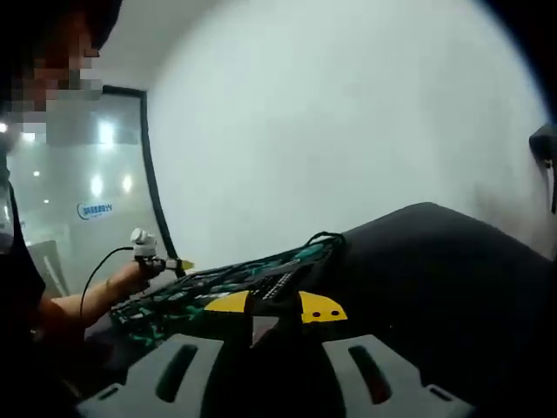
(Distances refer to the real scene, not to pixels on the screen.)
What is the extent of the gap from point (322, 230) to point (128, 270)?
0.59m

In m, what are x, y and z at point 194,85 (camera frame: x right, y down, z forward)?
(-0.463, -0.678, 0.763)

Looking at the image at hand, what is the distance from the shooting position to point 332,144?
52.2 centimetres

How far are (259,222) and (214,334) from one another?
0.62m

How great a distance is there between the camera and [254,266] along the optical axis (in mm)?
410

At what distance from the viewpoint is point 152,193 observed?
1.00 m

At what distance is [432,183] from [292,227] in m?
0.48

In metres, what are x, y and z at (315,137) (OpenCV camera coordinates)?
(0.115, -0.228, 0.541)

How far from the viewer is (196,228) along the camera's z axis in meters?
0.87

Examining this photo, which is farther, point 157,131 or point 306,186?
point 157,131

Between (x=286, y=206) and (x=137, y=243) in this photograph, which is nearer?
(x=137, y=243)

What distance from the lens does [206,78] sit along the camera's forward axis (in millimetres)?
717

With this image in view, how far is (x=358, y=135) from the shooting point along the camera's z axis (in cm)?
47.9

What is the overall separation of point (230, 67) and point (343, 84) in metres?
0.53

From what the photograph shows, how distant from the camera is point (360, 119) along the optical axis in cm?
46.5

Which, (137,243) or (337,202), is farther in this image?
(337,202)

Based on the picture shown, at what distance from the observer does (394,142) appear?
0.43 metres

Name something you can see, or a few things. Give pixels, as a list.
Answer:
- toolbox [262, 272]
